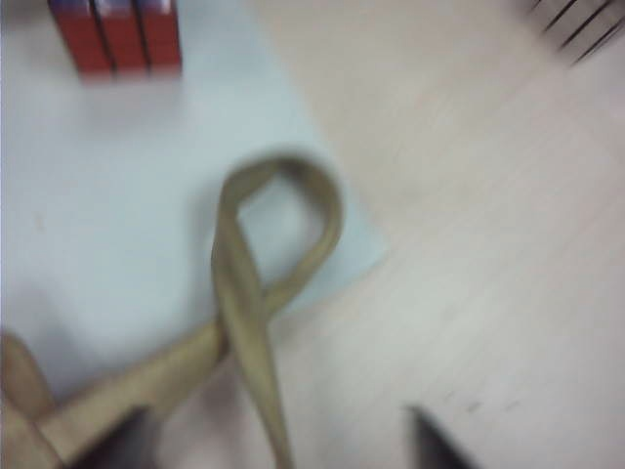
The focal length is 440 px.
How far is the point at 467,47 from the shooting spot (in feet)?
1.088

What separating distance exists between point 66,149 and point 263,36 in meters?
0.141

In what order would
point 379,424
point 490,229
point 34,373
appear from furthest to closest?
1. point 490,229
2. point 379,424
3. point 34,373

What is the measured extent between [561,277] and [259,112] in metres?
0.218

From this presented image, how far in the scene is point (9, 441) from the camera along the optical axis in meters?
0.169

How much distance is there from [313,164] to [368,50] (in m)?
0.115

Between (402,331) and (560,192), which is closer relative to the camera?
(402,331)

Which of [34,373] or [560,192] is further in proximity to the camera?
[560,192]

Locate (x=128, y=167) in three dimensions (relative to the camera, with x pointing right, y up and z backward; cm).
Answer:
(-10.6, 3.8, -24.6)

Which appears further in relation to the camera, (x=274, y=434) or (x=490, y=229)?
(x=490, y=229)

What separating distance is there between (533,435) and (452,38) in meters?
0.272

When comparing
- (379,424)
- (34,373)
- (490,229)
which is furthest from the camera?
(490,229)

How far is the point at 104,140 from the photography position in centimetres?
24.8

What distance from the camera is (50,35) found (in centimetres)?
26.1

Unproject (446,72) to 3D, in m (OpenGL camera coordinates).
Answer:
(0.090, 0.117, -0.319)

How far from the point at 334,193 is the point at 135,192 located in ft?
0.357

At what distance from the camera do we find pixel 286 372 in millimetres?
231

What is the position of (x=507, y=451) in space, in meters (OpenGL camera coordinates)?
(0.103, -0.119, -0.245)

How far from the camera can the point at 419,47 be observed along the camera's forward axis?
0.321 metres

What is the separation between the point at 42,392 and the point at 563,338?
0.918 feet

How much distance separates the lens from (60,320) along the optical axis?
0.215m

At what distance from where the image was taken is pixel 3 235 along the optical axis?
0.727ft

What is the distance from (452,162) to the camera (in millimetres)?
295
